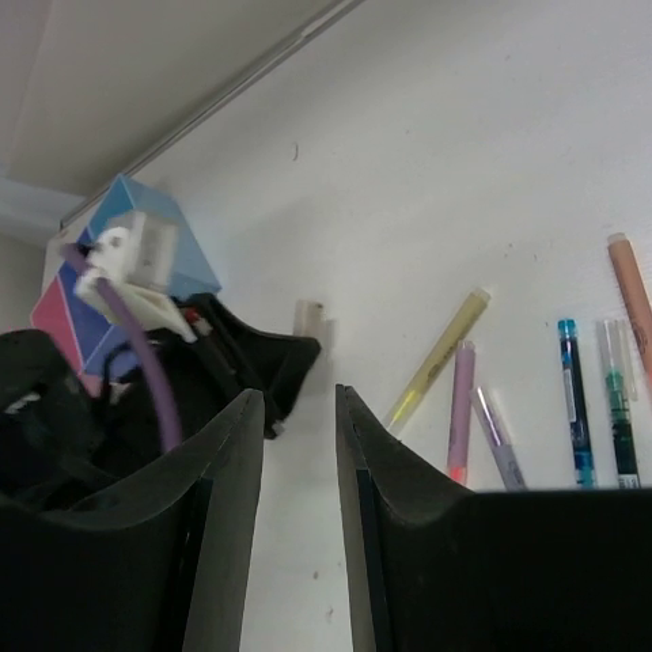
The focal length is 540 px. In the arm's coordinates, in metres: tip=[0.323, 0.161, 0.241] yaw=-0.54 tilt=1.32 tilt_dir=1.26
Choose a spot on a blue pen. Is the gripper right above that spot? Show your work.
Blue pen: pixel (584, 474)
Going straight down, the gripper lands at: (558, 463)
Offset right in the image ≈ 0.014 m
Offset up in the image ≈ -0.008 m
Image right, in the arm's axes = (cos(yaw), sin(yaw)) = (cos(-0.54), sin(-0.54)) = (0.858, -0.514)
Image up, in the arm's axes = (-sin(yaw), cos(yaw)) = (0.514, 0.858)
Move = offset right · image right + offset up · image up = 0.014 · (0.858, -0.514) + (-0.008) · (0.514, 0.858) = (0.008, -0.014) m
Goal = tip + move = (0.323, 0.161) + (0.008, -0.014) = (0.331, 0.147) m
Length of the move = √(0.008² + (-0.014)²) = 0.016 m
Lined up (within 0.02 m)? 0.016 < 0.02, so yes
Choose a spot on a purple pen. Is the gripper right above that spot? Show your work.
Purple pen: pixel (465, 360)
Going straight down, the gripper lands at: (558, 463)
Offset right in the image ≈ -0.044 m
Offset up in the image ≈ 0.068 m
Image right, in the arm's axes = (cos(yaw), sin(yaw)) = (cos(-0.54), sin(-0.54)) = (0.858, -0.514)
Image up, in the arm's axes = (-sin(yaw), cos(yaw)) = (0.514, 0.858)
Move = offset right · image right + offset up · image up = -0.044 · (0.858, -0.514) + 0.068 · (0.514, 0.858) = (-0.003, 0.081) m
Goal = tip + move = (0.323, 0.161) + (-0.003, 0.081) = (0.320, 0.242) m
Length of the move = √((-0.003)² + 0.081²) = 0.081 m
Lined up (within 0.02 m)? 0.081 ≥ 0.02, so no
